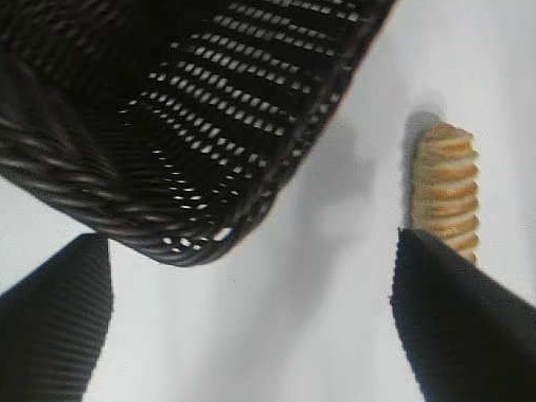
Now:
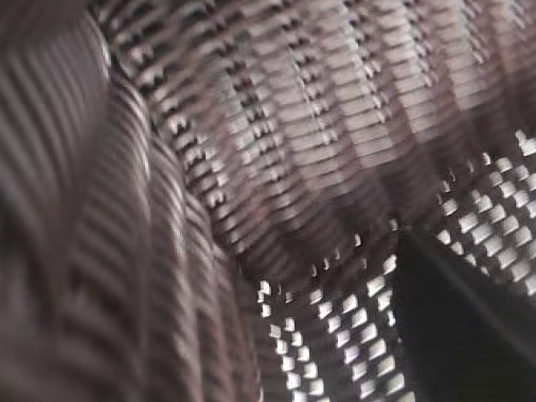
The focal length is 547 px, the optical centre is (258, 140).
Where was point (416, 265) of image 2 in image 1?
on the gripper
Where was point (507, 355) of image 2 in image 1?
on the gripper
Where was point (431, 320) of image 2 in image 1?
on the gripper
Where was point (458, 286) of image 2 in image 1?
on the gripper
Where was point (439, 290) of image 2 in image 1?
on the gripper
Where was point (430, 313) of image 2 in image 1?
on the gripper
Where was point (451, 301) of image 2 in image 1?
on the gripper
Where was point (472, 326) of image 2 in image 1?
on the gripper
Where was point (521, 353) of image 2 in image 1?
on the gripper
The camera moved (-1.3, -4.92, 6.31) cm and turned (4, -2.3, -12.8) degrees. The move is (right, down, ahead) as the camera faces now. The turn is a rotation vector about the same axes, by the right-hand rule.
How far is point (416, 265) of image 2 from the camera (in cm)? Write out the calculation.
Match in image 1: it moves with the camera, so can't triangulate
Depth: about 10.6 cm
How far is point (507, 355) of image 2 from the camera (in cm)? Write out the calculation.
Match in image 1: it moves with the camera, so can't triangulate
Depth: about 7.6 cm
